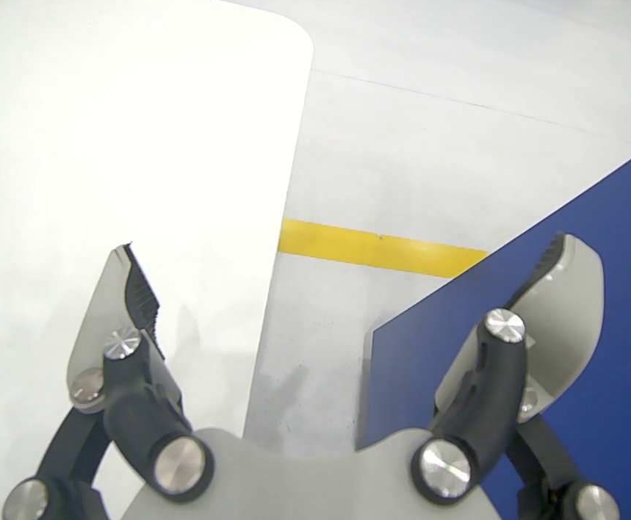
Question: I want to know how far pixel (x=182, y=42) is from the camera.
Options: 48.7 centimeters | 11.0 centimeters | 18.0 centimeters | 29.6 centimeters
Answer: 29.6 centimeters

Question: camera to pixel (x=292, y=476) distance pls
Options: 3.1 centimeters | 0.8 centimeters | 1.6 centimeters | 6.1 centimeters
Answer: 6.1 centimeters

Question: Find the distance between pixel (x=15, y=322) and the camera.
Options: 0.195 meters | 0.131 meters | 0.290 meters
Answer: 0.195 meters

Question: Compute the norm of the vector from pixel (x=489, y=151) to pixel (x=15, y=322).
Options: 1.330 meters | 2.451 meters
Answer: 1.330 meters

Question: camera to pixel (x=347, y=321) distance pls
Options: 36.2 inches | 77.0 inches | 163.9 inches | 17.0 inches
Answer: 36.2 inches

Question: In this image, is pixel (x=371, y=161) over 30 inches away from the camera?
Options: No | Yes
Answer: Yes

